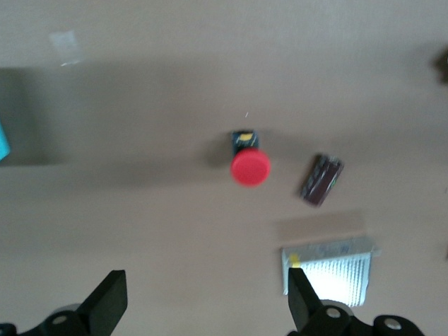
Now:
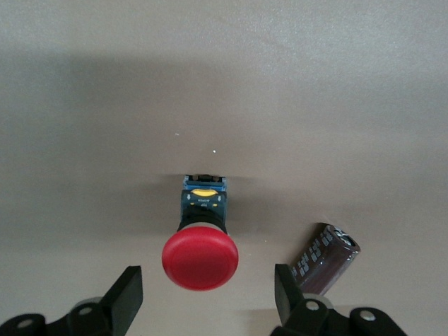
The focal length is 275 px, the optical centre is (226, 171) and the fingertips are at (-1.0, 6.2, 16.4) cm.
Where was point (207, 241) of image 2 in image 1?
[252, 157]
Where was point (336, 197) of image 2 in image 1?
[326, 135]
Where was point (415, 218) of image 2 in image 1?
[380, 142]
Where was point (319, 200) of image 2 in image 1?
[315, 138]
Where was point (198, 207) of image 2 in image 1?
[243, 146]
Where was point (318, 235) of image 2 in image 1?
[317, 163]
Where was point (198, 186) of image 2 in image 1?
[241, 134]
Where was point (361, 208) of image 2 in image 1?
[343, 140]
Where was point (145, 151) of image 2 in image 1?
[206, 119]
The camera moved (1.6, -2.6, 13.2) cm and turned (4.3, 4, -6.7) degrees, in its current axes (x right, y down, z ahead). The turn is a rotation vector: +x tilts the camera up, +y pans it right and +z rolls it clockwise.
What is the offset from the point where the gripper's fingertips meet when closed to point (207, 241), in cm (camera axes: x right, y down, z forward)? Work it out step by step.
In image 1: (252, 157)
Lens distortion: small
With the camera's turn undone = (252, 157) rotated by (-4.3, -4, 6.7) degrees = (233, 180)
Disparity in y = 180 - 241 = -61 px
Pixels from centre = 180 - 171 = 9 px
Depth = (focal length * move down - pixels from centre * move ahead) / disparity = (275 * (-2.6) - 9 * 13.2) / (-61) = (-715 - 118.8) / (-61) = -833.8 / (-61) = 13.7 cm
Right of the camera = (x - centre x) * depth / focal length = (207 - 226) * 13.7 / 275 = -0.9 cm
Down from the camera = (y - centre y) * depth / focal length = (241 - 171) * 13.7 / 275 = 3.5 cm
From the fingertips = (right, down, depth) - fingertips = (-0.9, 3.5, 13.7) - (-1.0, 6.2, 16.4) = (0.1, -2.7, -2.7) cm
Between the fingers? no
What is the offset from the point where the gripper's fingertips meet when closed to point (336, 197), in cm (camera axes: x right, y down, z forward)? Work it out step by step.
In image 1: (326, 135)
Lens distortion: small
With the camera's turn undone = (326, 135) rotated by (-4.3, -4, 6.7) degrees = (307, 167)
Disparity in y = 167 - 197 = -30 px
Pixels from centre = 167 - 171 = -4 px
Depth = (focal length * move down - pixels from centre * move ahead) / disparity = (275 * (-2.6) - (-4) * 13.2) / (-30) = (-715 - (-52.8)) / (-30) = -662.2 / (-30) = 22.1 cm
Right of the camera = (x - centre x) * depth / focal length = (336 - 226) * 22.1 / 275 = 8.8 cm
Down from the camera = (y - centre y) * depth / focal length = (197 - 171) * 22.1 / 275 = 2.1 cm
From the fingertips = (right, down, depth) - fingertips = (8.8, 2.1, 22.1) - (-1.0, 6.2, 16.4) = (9.8, -4.1, 5.7) cm
Between the fingers? no
